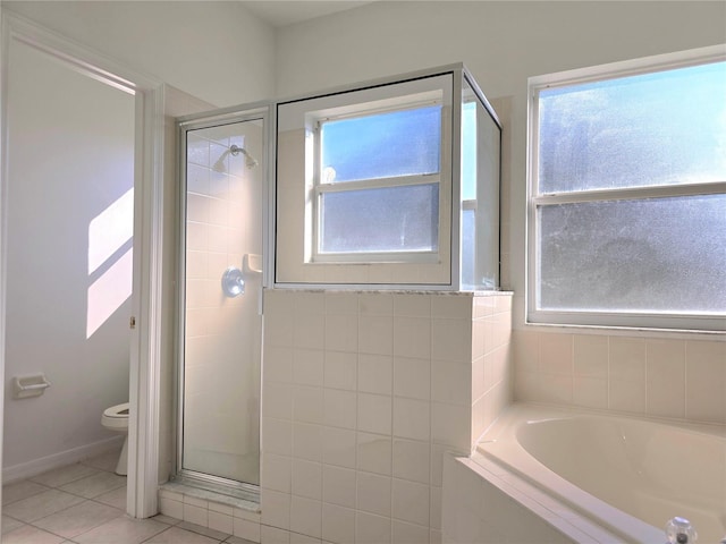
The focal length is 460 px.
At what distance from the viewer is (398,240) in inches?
75.7

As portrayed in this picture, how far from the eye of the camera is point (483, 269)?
199 cm

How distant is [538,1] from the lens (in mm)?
2242

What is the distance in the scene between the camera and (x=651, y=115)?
7.02 feet

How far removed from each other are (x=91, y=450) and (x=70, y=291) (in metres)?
1.03

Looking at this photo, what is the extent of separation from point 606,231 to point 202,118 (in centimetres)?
202

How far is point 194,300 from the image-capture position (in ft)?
7.53

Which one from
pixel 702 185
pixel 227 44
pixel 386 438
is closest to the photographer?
pixel 386 438

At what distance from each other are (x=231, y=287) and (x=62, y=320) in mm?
1411

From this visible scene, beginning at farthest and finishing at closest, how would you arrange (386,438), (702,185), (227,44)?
(227,44) > (702,185) > (386,438)

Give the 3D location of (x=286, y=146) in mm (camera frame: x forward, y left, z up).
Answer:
(2084, 344, 563)

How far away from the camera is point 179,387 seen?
2297mm

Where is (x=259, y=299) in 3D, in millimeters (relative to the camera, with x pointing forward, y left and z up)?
(2141, 479, -128)

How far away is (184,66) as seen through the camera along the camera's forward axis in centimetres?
234

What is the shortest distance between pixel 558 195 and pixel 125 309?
9.54 ft

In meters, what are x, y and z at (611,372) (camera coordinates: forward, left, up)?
(2.08, -1.12, -0.45)

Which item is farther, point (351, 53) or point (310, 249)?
point (351, 53)

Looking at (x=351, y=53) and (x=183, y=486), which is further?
(x=351, y=53)

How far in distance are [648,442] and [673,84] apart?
1.58 meters

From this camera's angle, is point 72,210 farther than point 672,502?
Yes

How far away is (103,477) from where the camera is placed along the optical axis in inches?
104

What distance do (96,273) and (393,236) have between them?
223 cm

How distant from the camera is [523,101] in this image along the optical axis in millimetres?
2287
